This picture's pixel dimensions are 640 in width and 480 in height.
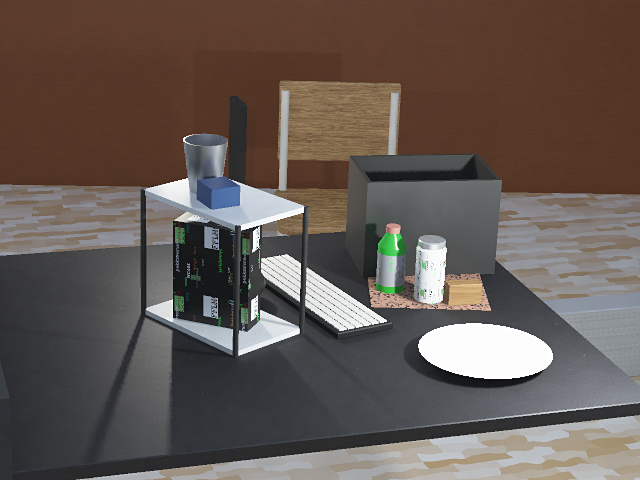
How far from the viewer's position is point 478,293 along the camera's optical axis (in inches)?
124.87

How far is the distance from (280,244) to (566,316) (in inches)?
65.48

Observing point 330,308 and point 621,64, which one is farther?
point 621,64

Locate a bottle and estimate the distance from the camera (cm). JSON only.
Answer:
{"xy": [391, 261], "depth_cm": 319.4}

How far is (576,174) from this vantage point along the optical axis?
6.859 metres

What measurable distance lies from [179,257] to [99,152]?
3.789 meters

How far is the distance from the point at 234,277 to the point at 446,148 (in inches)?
159.17

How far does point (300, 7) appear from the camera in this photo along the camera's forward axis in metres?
6.513

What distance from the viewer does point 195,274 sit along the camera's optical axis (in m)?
2.978

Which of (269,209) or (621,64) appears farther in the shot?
(621,64)

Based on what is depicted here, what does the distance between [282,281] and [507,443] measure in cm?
157.1

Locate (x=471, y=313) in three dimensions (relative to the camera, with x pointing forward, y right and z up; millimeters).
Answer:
(3137, 316, -153)

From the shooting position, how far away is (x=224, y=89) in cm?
661.7

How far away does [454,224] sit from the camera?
329.9 centimetres

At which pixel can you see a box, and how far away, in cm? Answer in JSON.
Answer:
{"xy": [215, 272], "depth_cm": 296.0}

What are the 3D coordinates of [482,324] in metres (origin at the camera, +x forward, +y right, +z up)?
(3.029, 0.327, -0.170)

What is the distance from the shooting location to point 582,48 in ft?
21.840

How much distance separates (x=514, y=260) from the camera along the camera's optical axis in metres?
6.038

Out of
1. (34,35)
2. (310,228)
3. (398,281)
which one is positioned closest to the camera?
(398,281)
